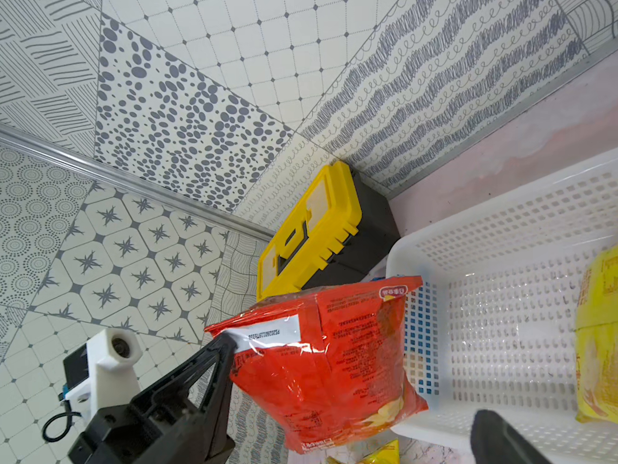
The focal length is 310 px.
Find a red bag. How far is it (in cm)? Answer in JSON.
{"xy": [318, 363], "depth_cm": 23.3}
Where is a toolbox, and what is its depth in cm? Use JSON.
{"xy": [337, 234], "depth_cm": 59.2}
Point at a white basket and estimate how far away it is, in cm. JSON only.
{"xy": [502, 259], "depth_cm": 45.7}
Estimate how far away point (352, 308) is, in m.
0.239
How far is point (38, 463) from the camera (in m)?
0.563
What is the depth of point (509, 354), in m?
0.420
